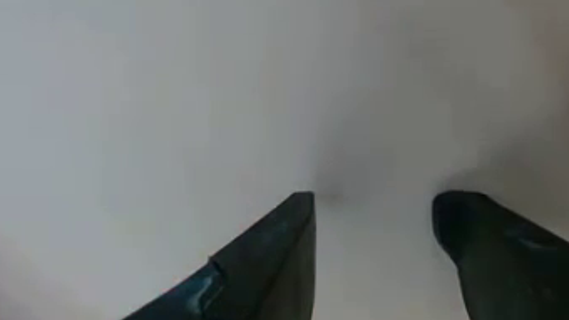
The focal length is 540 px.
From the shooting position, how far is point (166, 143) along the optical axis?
5.08 inches

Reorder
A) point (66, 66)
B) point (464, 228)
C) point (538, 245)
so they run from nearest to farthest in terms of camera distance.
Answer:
point (538, 245)
point (464, 228)
point (66, 66)

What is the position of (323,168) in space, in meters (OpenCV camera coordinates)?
(0.008, 0.002, 0.113)

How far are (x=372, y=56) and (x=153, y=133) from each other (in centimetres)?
5.7

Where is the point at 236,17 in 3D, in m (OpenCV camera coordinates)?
(-0.009, -0.029, 0.110)

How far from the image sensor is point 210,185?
128 millimetres

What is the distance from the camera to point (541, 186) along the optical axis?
0.097 metres

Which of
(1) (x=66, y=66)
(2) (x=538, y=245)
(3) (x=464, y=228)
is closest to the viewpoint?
(2) (x=538, y=245)

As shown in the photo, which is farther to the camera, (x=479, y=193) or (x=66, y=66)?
(x=66, y=66)

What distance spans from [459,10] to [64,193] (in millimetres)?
107

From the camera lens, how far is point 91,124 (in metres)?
0.135

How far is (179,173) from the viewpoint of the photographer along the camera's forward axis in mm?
131

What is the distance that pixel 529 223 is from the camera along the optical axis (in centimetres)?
8.2

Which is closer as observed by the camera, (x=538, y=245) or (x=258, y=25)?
(x=538, y=245)

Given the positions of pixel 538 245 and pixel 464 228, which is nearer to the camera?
pixel 538 245

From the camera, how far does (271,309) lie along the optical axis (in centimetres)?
6.7

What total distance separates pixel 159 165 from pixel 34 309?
0.062 m

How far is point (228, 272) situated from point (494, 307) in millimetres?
44

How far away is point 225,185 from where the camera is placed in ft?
0.416

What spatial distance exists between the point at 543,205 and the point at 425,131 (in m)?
0.026

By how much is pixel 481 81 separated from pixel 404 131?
0.017 meters

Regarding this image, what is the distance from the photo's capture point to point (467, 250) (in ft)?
0.318

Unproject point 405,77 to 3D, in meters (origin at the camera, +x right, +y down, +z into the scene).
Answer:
(0.023, -0.015, 0.098)
